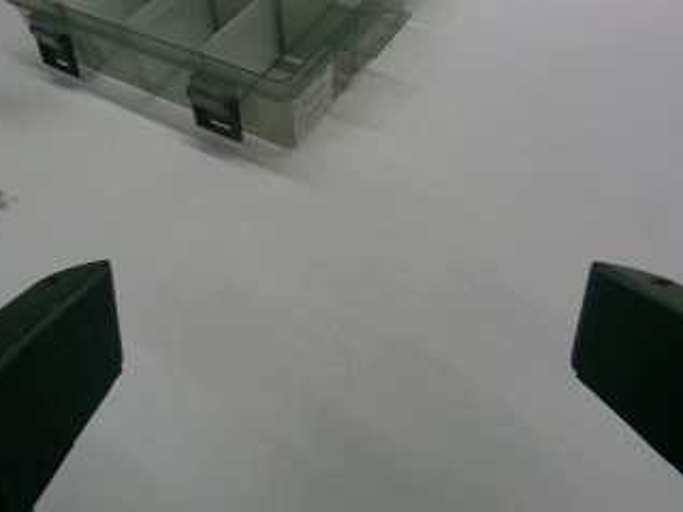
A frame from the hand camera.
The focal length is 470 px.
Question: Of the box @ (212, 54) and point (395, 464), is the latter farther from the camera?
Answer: nope

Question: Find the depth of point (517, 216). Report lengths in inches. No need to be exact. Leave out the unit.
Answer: 8

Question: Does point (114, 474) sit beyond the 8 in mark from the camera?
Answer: nope

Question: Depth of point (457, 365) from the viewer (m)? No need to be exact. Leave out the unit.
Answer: 0.18

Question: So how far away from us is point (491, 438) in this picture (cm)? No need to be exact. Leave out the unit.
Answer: 16

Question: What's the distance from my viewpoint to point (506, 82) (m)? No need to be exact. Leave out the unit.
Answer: 0.26

